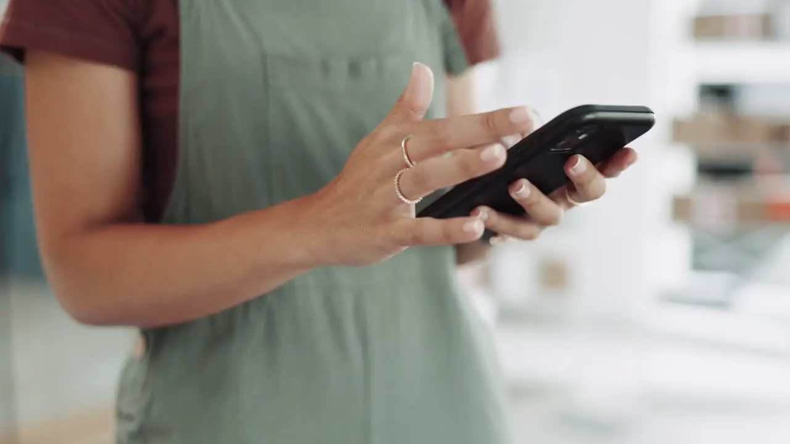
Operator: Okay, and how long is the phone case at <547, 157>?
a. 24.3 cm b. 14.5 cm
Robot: b
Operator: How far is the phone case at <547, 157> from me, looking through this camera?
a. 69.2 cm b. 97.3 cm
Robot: a
